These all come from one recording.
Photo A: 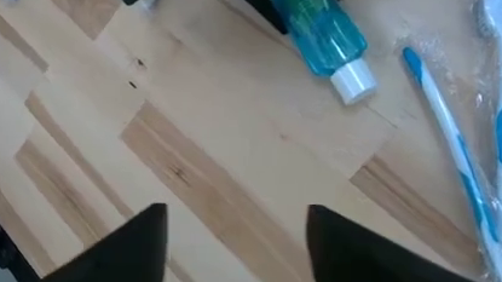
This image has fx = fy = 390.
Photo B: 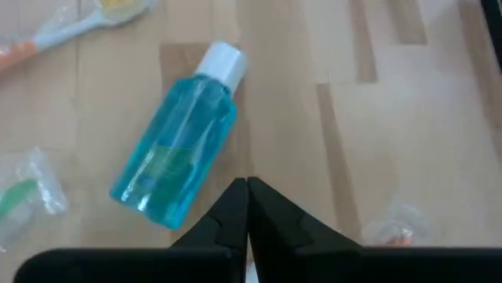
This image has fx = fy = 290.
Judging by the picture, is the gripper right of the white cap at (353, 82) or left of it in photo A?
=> left
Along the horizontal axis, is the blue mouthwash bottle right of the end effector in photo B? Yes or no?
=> no
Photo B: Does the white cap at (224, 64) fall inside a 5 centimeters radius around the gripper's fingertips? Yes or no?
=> no
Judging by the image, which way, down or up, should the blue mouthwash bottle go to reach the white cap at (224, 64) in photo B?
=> up
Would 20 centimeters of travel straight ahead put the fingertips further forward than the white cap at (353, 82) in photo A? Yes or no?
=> yes
